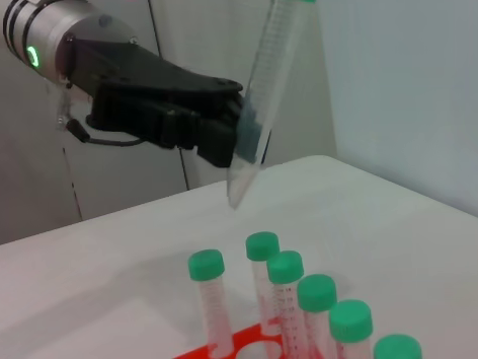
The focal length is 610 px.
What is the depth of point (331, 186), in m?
0.837
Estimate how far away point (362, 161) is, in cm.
89.6
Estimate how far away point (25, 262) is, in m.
0.703
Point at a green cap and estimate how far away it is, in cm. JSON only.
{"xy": [349, 318], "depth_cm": 29.7}
